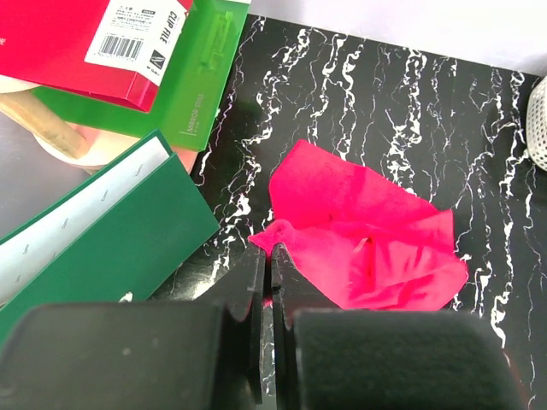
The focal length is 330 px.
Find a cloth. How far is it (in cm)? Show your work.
Position in the image: (373, 245)
Opposite edges: (269, 192), (457, 291)
Size in the image = √((457 − 269)² + (291 − 192)²) = 212 px
Real size ≈ 35.2 cm
Depth = focal length × real size ÷ size in the image = 330 × 35.2 ÷ 212 = 54.8 cm
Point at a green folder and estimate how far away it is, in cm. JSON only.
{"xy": [113, 239], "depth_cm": 30.2}
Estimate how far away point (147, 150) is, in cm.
29.6
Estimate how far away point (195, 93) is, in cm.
41.4
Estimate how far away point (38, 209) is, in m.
0.47
